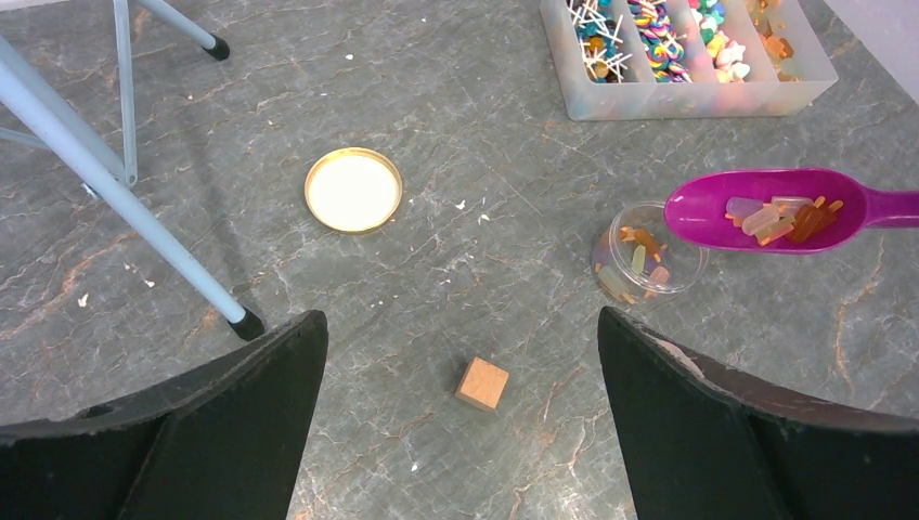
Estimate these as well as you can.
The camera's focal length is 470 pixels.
To reach the magenta scoop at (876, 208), the hand has to go right.
The lateral correction needed for the small wooden cube is to the right.
Counting only the direction the gripper points, the small wooden cube is ahead of the jaw tips by 0.07 m.
